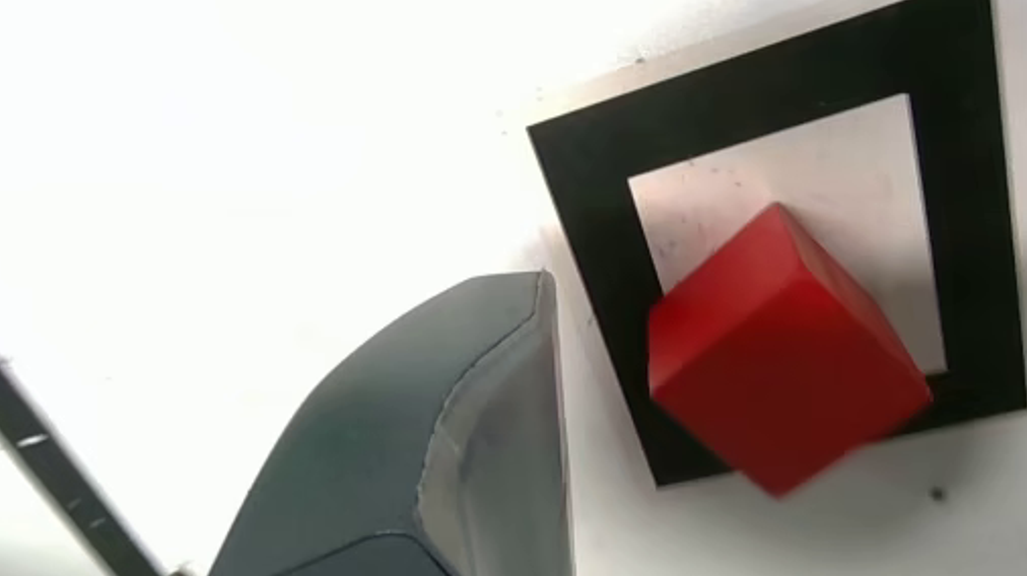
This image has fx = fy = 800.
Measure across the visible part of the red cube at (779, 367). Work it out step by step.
Physical size ~ 5.1 cm
Edges: (696, 270), (849, 449)
Size in the image = sqrt((849 - 696)**2 + (449 - 270)**2) = 235 px
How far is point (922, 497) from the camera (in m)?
0.215
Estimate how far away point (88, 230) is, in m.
0.203
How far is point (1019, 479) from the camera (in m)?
0.208
